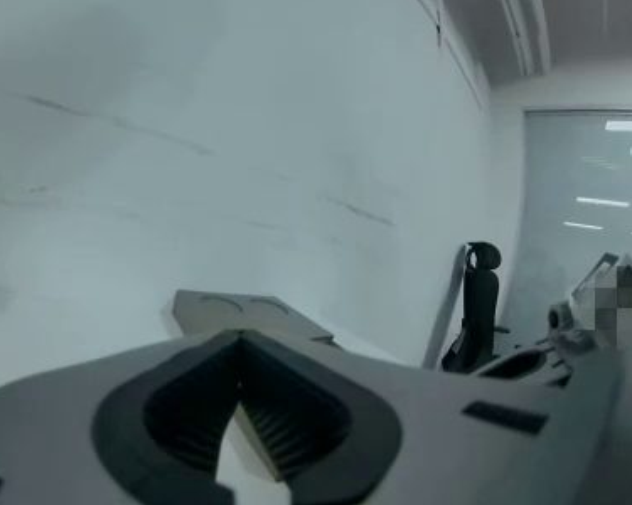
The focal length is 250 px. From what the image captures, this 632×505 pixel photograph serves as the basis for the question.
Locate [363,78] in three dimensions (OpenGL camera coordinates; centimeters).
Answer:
(16.1, 48.0, -64.1)

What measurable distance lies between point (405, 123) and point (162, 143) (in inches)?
32.05

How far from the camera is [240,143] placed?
42.5 centimetres

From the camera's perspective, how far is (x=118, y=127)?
0.883ft

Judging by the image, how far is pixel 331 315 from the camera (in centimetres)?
75.9

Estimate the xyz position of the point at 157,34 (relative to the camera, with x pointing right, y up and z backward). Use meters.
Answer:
(-0.233, 0.353, -0.261)

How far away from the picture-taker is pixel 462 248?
167.5 centimetres

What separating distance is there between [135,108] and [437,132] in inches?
46.24

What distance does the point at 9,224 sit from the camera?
189 mm

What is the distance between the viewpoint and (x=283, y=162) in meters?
0.508

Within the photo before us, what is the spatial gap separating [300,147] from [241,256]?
27.0cm

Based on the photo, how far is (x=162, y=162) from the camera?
0.334m

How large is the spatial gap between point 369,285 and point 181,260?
0.628 m

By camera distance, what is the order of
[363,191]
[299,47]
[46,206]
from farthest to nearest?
[363,191], [299,47], [46,206]

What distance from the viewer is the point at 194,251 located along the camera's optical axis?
41.8 centimetres

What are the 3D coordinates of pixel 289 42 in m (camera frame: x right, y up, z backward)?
(-0.030, 0.452, -0.445)

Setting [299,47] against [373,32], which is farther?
[373,32]

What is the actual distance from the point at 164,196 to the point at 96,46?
0.270 m

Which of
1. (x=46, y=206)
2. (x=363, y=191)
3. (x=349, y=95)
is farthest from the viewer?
(x=363, y=191)

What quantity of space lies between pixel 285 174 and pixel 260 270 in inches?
8.32

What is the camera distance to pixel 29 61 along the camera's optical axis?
0.140 metres

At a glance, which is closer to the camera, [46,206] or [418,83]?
[46,206]

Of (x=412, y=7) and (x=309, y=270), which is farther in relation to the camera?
(x=412, y=7)
